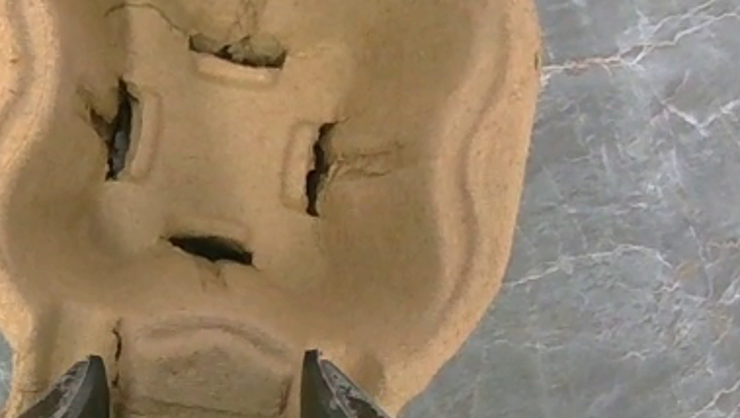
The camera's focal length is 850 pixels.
Q1. What is the distance between the camera and the surface at x=619, y=137?
A1. 269 mm

Q2. Find the depth of the surface at x=110, y=239.
A2. 177 mm

Q3. What distance separates the surface at x=155, y=106 from the camera?
A3. 185 mm

Q4. checking depth order, the surface at x=53, y=319 or the surface at x=122, y=10 nearer the camera?
A4. the surface at x=53, y=319

